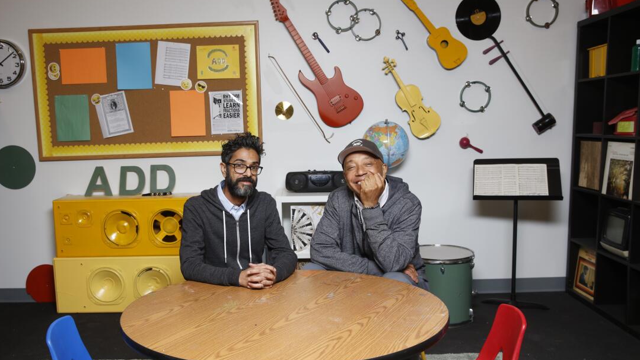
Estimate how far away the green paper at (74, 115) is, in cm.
389.6
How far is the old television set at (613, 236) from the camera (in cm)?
341.6
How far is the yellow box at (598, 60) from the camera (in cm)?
365.4
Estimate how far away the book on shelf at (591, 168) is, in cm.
372.5
